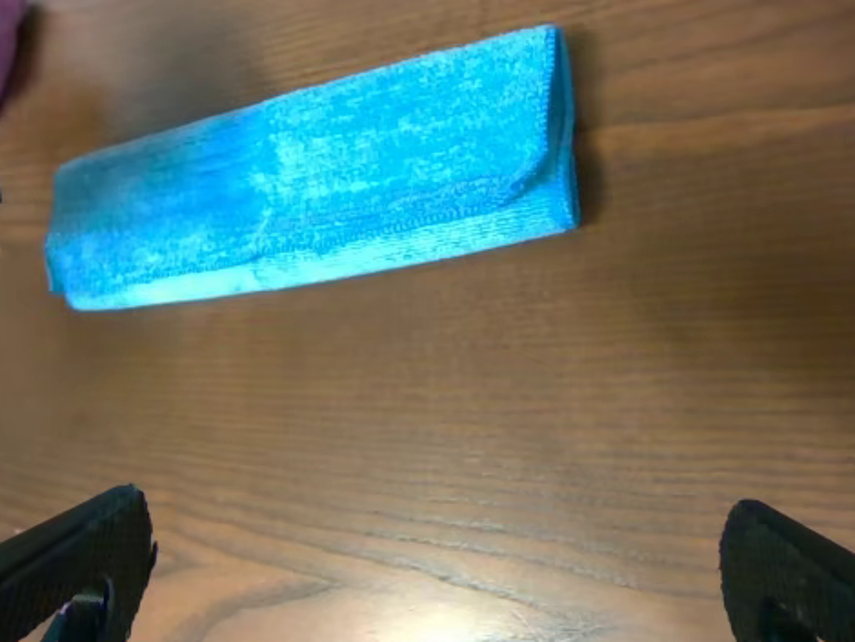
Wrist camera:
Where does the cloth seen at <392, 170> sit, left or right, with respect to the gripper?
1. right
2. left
2.
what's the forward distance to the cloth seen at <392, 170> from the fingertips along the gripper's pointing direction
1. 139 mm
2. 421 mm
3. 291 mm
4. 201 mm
4.
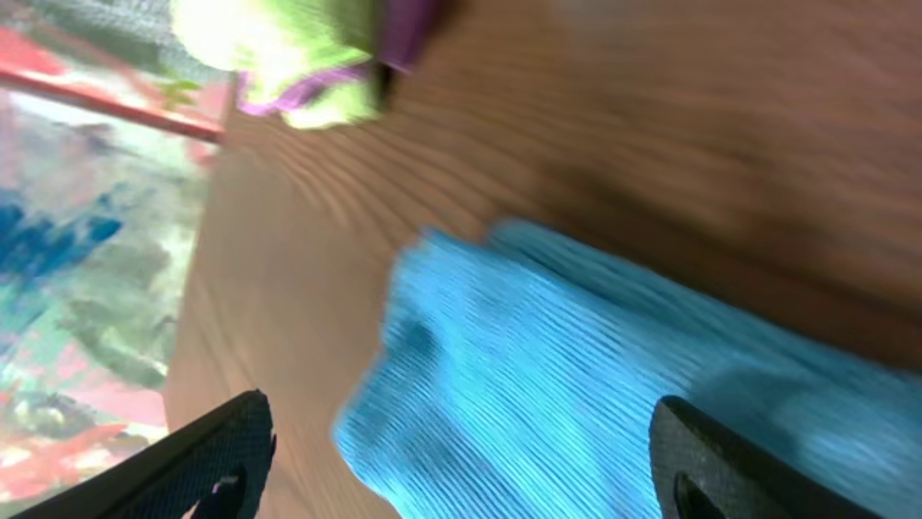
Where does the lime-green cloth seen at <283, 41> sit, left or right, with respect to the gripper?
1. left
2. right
1.
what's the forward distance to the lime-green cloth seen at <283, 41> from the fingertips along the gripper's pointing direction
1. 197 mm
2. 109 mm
1.
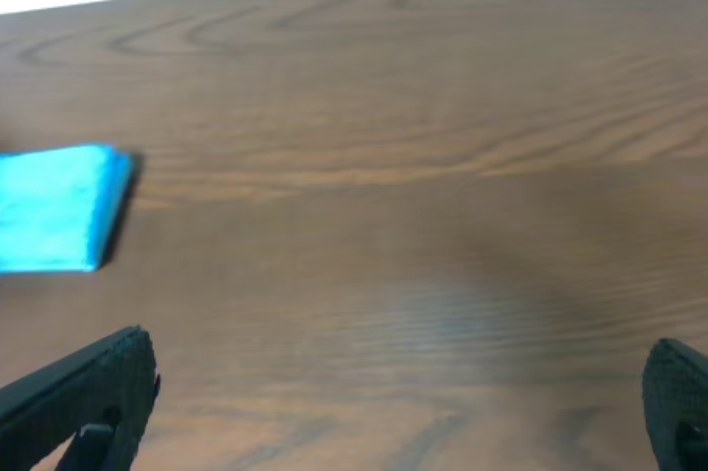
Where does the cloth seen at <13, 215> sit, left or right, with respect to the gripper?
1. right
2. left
2.
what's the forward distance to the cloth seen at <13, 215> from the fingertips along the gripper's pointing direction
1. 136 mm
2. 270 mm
2.
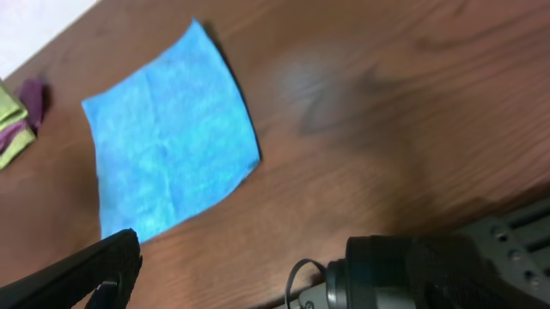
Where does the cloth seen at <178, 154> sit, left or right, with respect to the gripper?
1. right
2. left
2.
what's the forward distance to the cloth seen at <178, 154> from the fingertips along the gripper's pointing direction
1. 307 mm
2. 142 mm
1.
